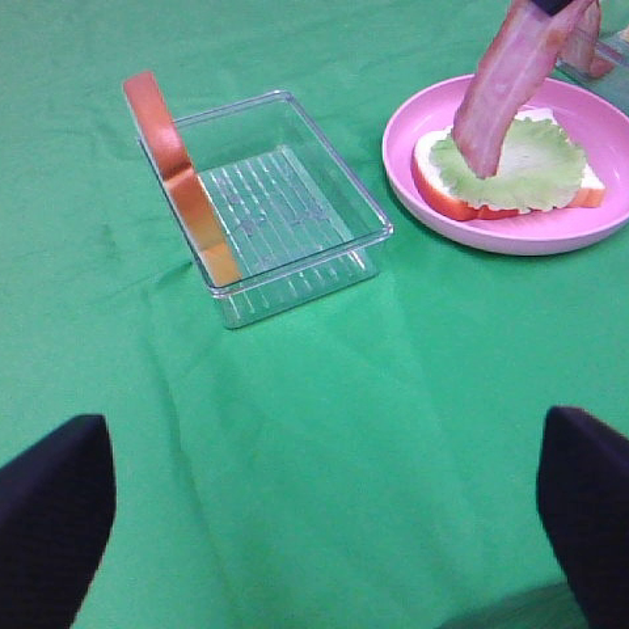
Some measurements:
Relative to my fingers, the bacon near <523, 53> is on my right.
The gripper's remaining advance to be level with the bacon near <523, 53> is 12.9 in.
